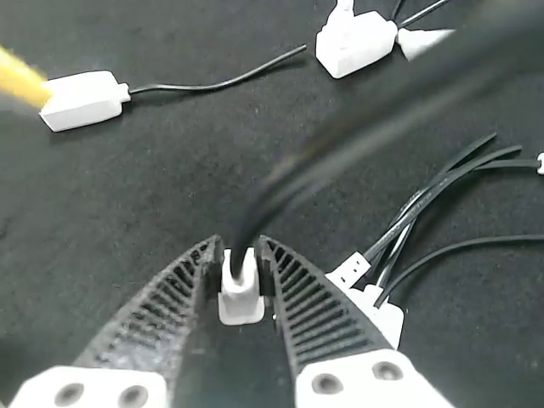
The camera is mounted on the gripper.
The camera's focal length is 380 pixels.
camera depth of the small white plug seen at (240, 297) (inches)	5
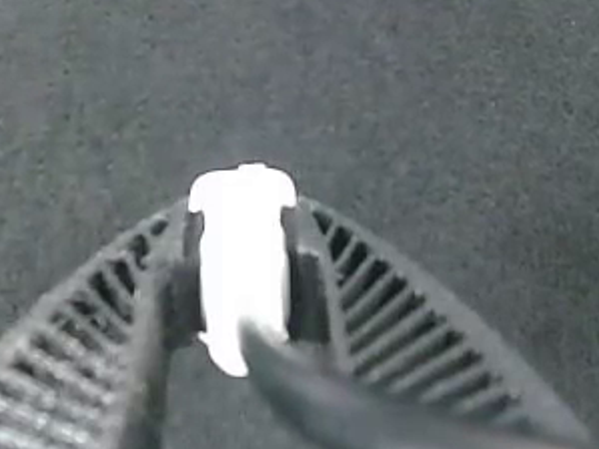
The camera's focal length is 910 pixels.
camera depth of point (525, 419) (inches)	4
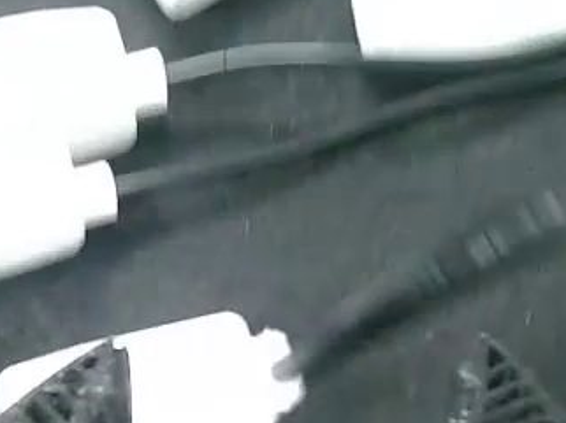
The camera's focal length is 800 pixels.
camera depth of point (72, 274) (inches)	6
